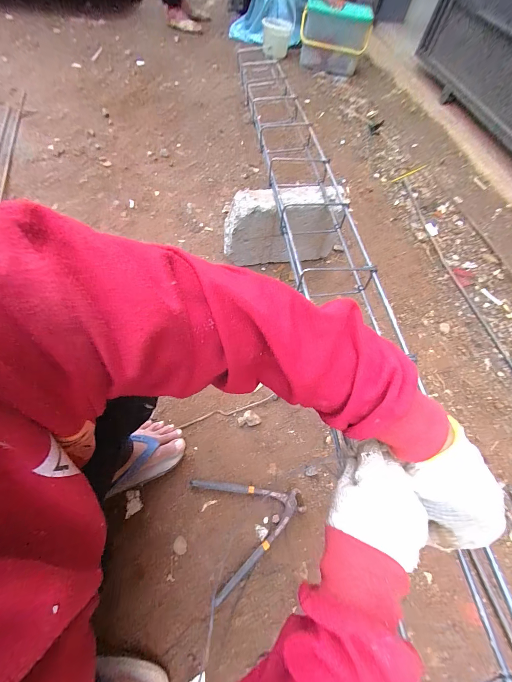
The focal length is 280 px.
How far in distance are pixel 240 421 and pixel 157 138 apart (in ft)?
4.003

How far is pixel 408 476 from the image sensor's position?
10.29 inches

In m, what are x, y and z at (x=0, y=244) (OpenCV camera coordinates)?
(-0.103, -0.039, 0.114)

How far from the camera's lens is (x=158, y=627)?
0.453 m

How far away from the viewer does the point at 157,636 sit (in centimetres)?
44.7

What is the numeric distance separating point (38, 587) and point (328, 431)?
56.2 centimetres

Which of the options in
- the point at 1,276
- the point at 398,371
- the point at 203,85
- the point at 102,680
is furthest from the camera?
the point at 203,85

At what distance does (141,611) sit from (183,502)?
161 millimetres

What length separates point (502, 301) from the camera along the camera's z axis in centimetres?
84.9

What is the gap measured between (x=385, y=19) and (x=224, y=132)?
1.125 metres

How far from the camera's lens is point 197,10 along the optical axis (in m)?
1.743

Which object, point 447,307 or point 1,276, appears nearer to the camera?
point 1,276

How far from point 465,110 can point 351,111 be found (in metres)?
0.530

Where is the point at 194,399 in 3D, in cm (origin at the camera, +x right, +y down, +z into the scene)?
(-13.9, 13.4, 64.0)

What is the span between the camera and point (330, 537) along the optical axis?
0.789ft

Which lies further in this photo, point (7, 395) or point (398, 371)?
point (398, 371)

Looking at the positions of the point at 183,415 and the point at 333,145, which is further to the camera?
the point at 333,145

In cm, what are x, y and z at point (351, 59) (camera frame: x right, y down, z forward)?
(43.4, -128.1, 128.1)

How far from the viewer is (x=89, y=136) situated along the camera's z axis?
3.907ft

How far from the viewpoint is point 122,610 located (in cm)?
45.5

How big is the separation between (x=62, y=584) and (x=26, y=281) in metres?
0.169

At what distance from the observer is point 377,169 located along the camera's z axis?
1080 mm

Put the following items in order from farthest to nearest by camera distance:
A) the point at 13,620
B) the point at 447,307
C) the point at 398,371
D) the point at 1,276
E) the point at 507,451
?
the point at 447,307 > the point at 507,451 > the point at 398,371 > the point at 13,620 > the point at 1,276
